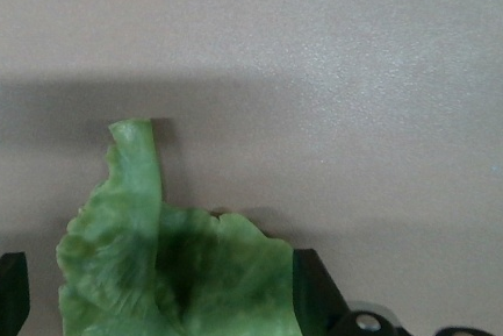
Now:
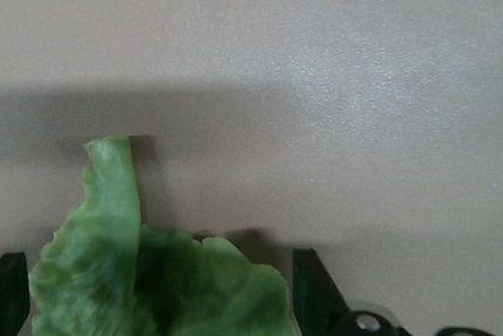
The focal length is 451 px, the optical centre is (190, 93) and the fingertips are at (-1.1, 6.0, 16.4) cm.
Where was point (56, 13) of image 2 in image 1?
[80, 1]
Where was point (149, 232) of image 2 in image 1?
[169, 209]
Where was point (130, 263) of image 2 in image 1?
[152, 237]
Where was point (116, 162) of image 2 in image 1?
[139, 142]
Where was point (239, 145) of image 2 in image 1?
[254, 128]
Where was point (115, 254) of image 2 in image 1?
[138, 228]
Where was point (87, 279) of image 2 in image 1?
[112, 251]
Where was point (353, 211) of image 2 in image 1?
[361, 190]
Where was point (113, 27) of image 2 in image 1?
[135, 15]
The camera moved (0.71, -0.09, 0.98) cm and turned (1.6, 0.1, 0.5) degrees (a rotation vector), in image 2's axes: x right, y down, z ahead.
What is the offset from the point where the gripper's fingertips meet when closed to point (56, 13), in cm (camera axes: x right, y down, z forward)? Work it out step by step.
Same point in image 1: (80, 1)
Lens distortion: small
Corrected for the turn = (80, 1) rotated by (-1.6, -0.1, -0.5) degrees = (79, 15)
Shift in x = 79 - 56 = 23 px
Pixels from centre = 79 - 190 = -111 px
Depth = (focal length * move right - pixels from centre * move ahead) / shift = (451 * 0.71 - (-111) * 0.98) / 23 = (320.21 - (-108.78)) / 23 = 428.99 / 23 = 18.7 cm
Right of the camera = (x - centre x) * depth / focal length = (56 - 190) * 18.7 / 451 = -5.6 cm
Down from the camera = (y - centre y) * depth / focal length = (13 - 93) * 18.7 / 451 = -3.3 cm
Offset = (right, down, depth) - fingertips = (-5.6, -3.3, 18.7) - (-1.1, 6.0, 16.4) = (-4.5, -9.3, 2.3) cm
Would the fingertips close on that exact spot? no
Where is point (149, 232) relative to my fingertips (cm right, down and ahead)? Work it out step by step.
Same point in image 1: (169, 209)
Lens distortion: small
Corrected for the turn = (169, 209) rotated by (-1.6, -0.1, -0.5) degrees = (169, 223)
Shift in x = 169 - 149 = 20 px
Pixels from centre = 169 - 190 = -21 px
Depth = (focal length * move right - pixels from centre * move ahead) / shift = (451 * 0.71 - (-21) * 0.98) / 20 = (320.21 - (-20.58)) / 20 = 340.79 / 20 = 17.0 cm
Right of the camera = (x - centre x) * depth / focal length = (149 - 190) * 17.0 / 451 = -1.5 cm
Down from the camera = (y - centre y) * depth / focal length = (232 - 93) * 17.0 / 451 = 5.2 cm
Offset = (right, down, depth) - fingertips = (-1.5, 5.2, 17.0) - (-1.1, 6.0, 16.4) = (-0.4, -0.8, 0.6) cm
Would the fingertips close on that exact spot? maybe
